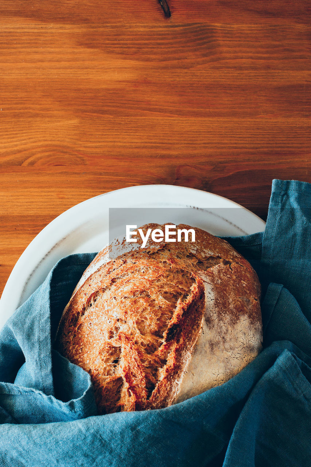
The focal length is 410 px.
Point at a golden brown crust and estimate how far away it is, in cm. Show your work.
Position in the image: (159, 319)
Endpoints: (73, 361), (252, 270)
Size in pixels = √((252 - 73)² + (361 - 270)²) = 201 px
Physical size ≈ 20.0 cm
Distance = focal length × physical size / size in pixels = 410 × 20.0 / 201 = 40.8 cm
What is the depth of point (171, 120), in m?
0.544
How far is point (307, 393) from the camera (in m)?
0.416
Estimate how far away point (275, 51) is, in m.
0.549
